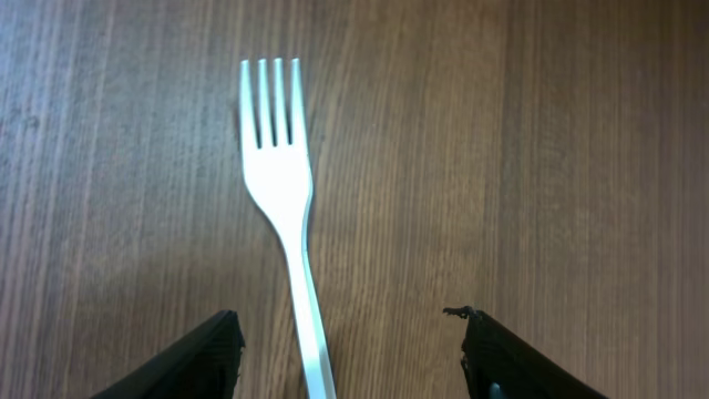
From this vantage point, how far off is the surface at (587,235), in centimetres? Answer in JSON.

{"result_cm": 22.5}

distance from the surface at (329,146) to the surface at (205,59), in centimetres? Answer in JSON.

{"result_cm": 6.0}

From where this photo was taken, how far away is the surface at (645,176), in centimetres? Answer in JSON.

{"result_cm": 25.3}

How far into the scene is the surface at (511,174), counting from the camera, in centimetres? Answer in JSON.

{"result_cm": 20.2}

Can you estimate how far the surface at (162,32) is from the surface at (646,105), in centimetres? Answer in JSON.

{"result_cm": 30.9}

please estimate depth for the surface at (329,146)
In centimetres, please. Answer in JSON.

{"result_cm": 16.0}

